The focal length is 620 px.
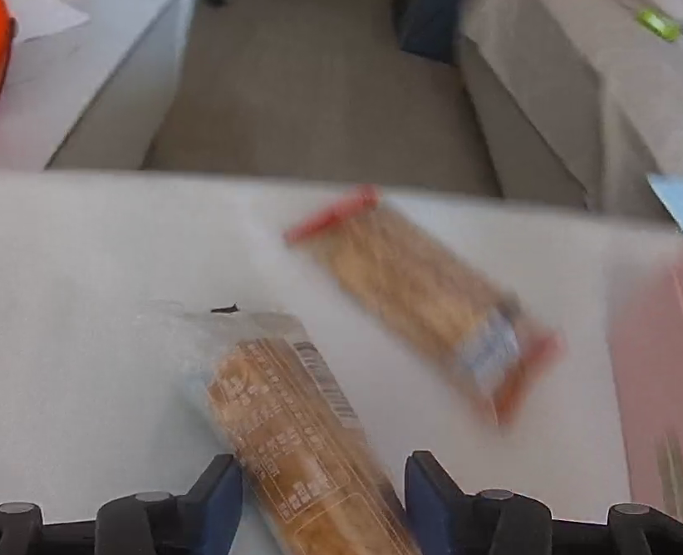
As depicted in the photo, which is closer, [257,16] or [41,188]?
[41,188]

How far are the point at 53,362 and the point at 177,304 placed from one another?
48 mm

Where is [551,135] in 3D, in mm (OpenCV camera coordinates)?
(365, -250, 1025)

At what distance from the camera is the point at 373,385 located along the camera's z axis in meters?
0.205

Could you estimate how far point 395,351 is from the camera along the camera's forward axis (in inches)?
8.61

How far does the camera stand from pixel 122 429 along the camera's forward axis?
167mm

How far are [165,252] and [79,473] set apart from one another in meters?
0.092

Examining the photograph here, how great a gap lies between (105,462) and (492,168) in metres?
1.367

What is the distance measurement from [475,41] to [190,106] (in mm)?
713

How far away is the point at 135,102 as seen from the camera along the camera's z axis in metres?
0.681

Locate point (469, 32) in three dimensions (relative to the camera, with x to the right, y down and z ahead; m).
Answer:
(0.324, -0.617, 1.459)

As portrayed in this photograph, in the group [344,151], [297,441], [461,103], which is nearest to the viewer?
[297,441]

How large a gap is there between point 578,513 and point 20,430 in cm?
18.0

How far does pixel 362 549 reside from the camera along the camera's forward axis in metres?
0.123

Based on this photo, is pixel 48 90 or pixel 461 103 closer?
pixel 48 90

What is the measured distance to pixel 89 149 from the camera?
52.6cm

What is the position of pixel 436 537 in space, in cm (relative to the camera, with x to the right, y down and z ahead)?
(1.7, 4.5, 10.1)

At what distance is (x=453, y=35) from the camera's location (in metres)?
1.710

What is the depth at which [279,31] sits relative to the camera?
165.3 centimetres

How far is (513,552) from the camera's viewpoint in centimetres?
7.9

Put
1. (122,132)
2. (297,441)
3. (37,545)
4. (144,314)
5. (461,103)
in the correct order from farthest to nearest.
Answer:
(461,103) > (122,132) > (144,314) > (297,441) > (37,545)

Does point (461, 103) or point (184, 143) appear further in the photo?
point (461, 103)

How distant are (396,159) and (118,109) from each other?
81.1cm
